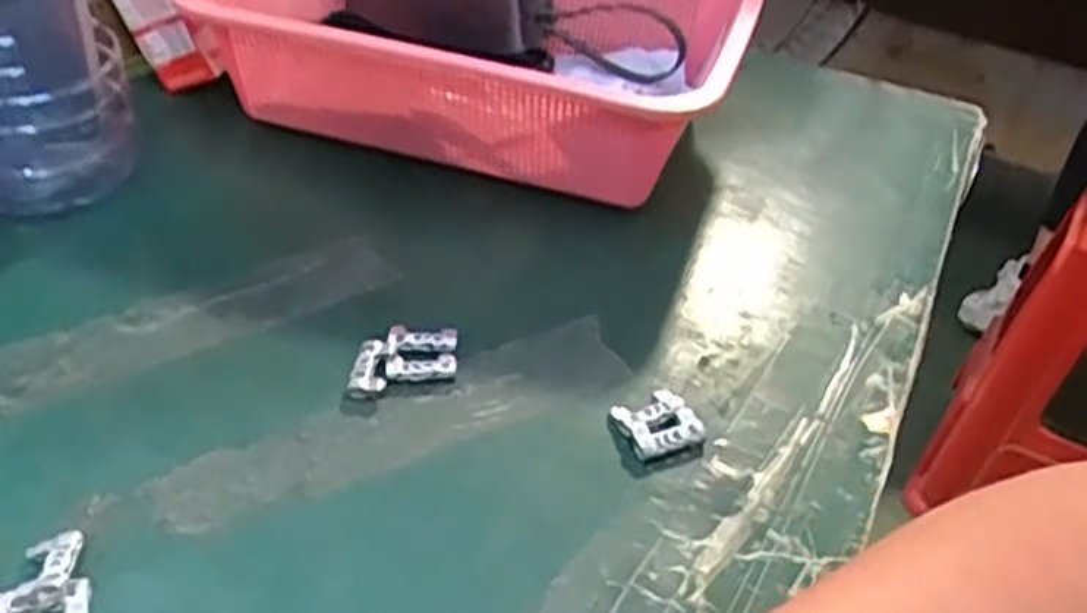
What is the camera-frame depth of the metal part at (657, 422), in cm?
41.0
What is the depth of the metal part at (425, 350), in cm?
43.4
